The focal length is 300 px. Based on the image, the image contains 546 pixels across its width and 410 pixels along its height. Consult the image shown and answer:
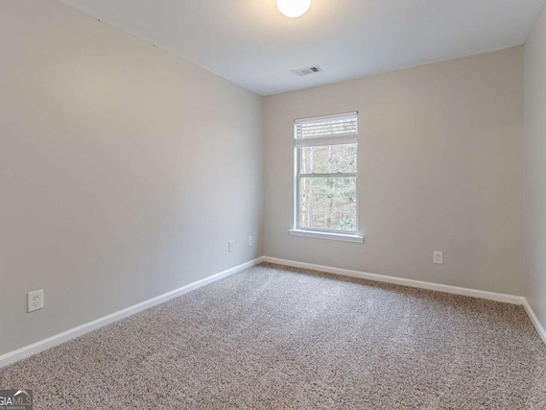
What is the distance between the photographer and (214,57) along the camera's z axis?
2887 mm

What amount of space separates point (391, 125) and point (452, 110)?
1.91 ft

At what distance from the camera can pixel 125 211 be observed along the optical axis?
247cm

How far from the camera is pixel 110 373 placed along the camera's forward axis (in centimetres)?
172

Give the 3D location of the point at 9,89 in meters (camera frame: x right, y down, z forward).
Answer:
(-1.59, -0.69, 1.81)

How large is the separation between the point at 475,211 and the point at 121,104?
3312mm

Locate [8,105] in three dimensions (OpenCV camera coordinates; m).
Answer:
(-1.59, -0.60, 1.81)

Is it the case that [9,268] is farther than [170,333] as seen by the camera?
No

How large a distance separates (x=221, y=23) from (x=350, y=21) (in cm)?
99

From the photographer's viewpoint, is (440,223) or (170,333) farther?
(440,223)

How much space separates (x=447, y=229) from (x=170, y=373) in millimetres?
2758

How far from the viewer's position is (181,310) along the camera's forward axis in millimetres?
2609

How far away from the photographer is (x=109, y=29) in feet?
7.62

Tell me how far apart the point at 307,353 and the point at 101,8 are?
2.76m

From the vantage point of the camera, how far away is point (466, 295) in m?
2.87

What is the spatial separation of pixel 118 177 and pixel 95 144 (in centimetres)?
29

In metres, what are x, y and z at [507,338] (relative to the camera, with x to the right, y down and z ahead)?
(1.65, 0.94, 2.06)

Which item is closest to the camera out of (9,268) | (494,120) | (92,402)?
(92,402)

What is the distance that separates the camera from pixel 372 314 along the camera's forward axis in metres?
2.50

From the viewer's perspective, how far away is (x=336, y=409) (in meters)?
1.42

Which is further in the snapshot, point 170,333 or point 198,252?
point 198,252

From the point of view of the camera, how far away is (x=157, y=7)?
6.87 ft

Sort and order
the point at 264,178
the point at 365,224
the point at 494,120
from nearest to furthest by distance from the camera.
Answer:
the point at 494,120
the point at 365,224
the point at 264,178
